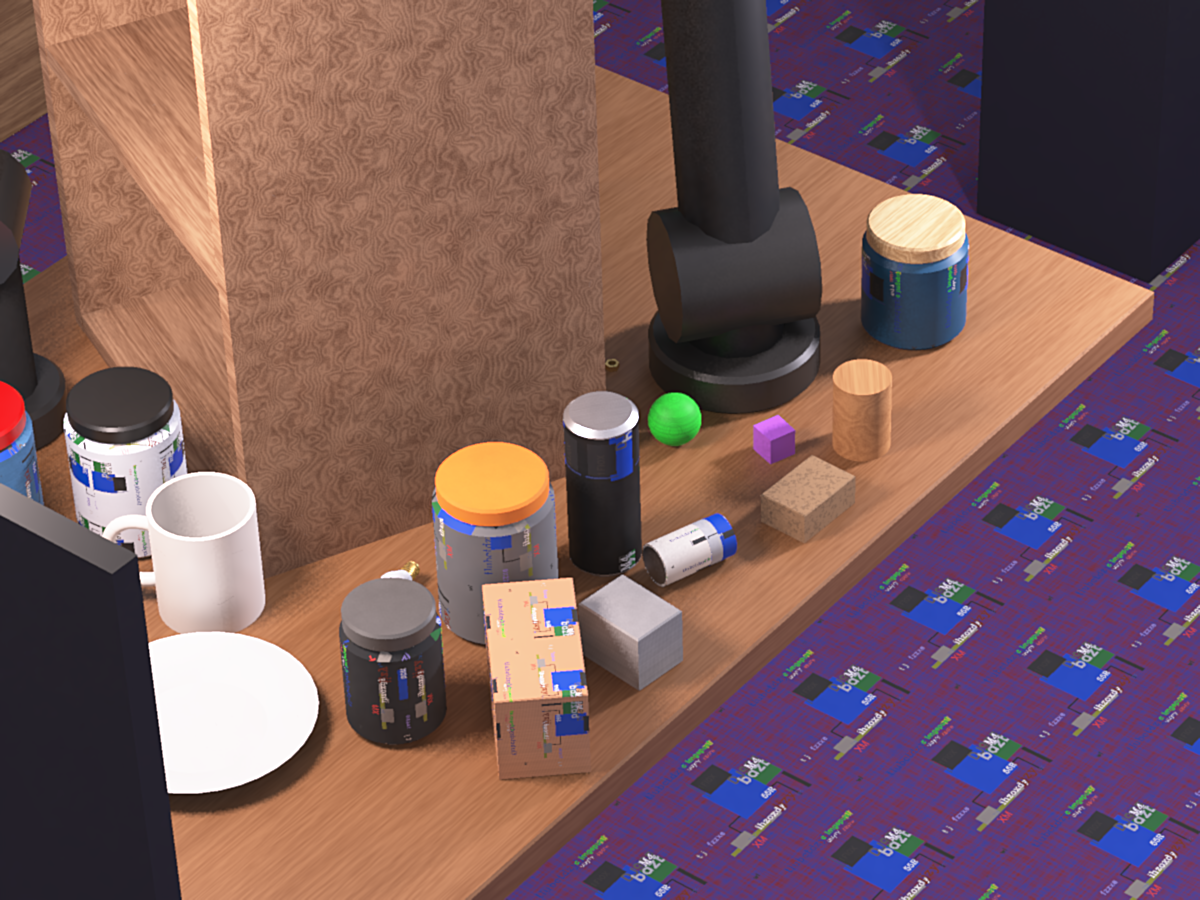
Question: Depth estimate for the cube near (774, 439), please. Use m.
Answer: 2.97

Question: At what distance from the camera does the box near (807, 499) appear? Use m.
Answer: 2.91

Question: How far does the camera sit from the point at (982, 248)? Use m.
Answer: 3.19

